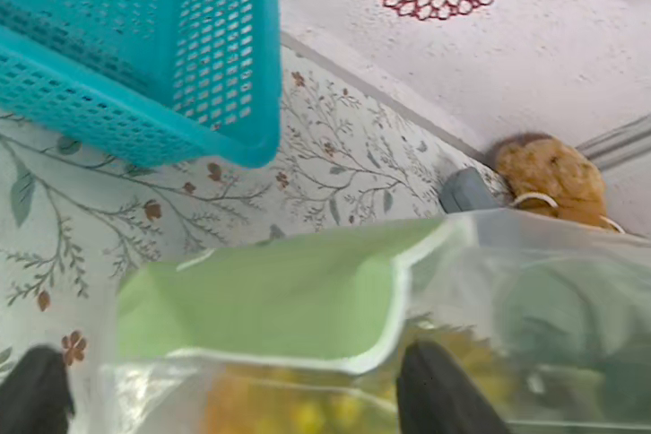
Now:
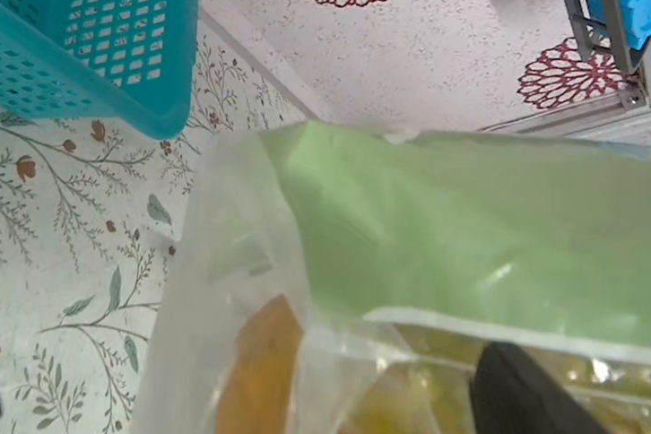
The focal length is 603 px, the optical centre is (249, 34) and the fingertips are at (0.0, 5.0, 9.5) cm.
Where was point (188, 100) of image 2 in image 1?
[282, 133]
